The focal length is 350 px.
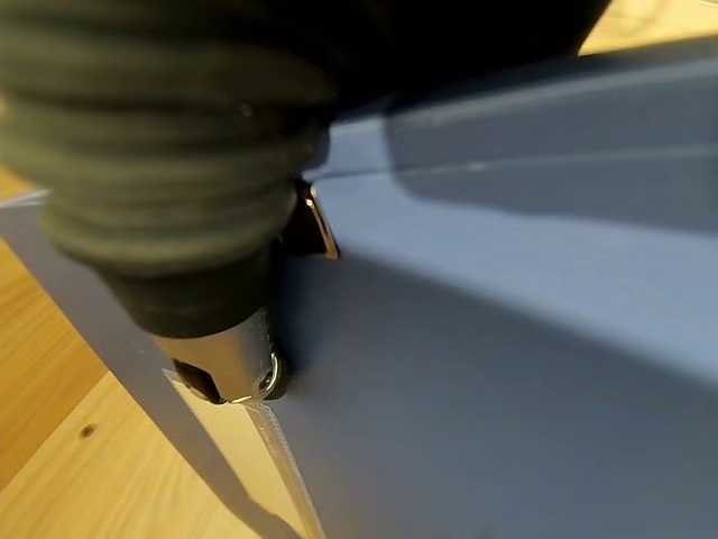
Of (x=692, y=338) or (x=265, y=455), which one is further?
(x=265, y=455)

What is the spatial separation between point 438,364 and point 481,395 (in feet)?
0.042

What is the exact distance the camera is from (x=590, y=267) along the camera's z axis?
0.061 m

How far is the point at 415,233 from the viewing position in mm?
64

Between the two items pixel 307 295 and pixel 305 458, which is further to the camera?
pixel 305 458

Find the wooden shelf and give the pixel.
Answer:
(68,472)

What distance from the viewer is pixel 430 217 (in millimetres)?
64

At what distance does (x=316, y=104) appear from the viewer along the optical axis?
63 mm

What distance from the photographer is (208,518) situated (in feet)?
0.824

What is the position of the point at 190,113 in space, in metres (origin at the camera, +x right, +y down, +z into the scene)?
(-0.026, -0.030, 0.060)

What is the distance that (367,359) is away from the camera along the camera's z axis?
0.277ft

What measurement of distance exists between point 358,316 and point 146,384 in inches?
5.33

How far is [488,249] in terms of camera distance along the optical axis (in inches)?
2.53

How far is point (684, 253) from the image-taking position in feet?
0.174

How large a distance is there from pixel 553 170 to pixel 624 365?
0.139 feet

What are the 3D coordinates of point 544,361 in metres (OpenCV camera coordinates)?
(0.042, 0.015, 0.074)

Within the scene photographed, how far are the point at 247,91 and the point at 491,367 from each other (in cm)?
7.3

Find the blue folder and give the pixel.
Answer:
[504, 381]
